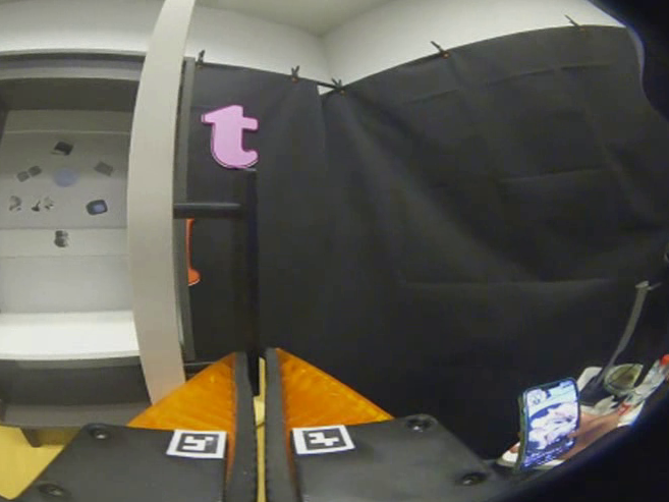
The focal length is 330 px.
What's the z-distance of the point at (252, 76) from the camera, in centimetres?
97.1 cm.

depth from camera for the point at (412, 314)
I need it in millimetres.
996 mm.

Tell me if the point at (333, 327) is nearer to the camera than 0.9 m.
No.

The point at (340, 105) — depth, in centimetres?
114.0 cm.

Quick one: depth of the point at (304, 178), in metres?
1.116 m.

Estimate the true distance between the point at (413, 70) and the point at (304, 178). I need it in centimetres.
58.4 cm.

